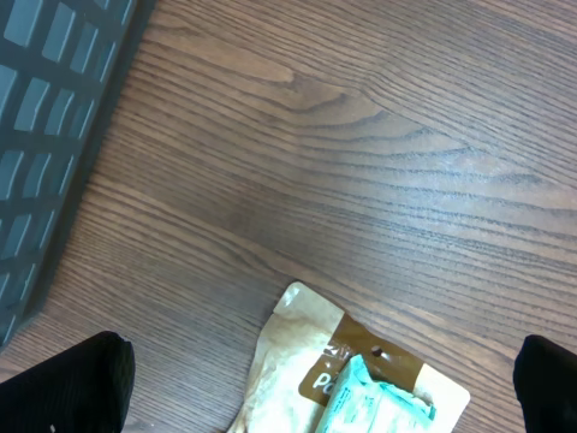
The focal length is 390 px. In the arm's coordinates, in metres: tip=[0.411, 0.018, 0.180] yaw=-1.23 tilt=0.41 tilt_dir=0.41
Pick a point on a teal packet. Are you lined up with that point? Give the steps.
Teal packet: pixel (373, 408)
Where the gripper would land: (321, 253)
Gap right in the picture ~ 0.035 m
Gap up in the picture ~ -0.094 m
Picture right, in the arm's axes = (cos(yaw), sin(yaw)) = (cos(-1.23), sin(-1.23)) = (0.334, -0.942)
Picture up, in the arm's axes = (-sin(yaw), cos(yaw)) = (0.942, 0.334)
Move = gap right * picture right + gap up * picture up = 0.035 * (0.334, -0.942) + (-0.094) * (0.942, 0.334) = (-0.077, -0.064) m
New position = tip + move = (0.411, 0.018) + (-0.077, -0.064) = (0.334, -0.046) m
Length of the move = sqrt((-0.077)**2 + (-0.064)**2) = 0.100 m
Lined up (within 0.02 m)? 0.100 >= 0.02, so no
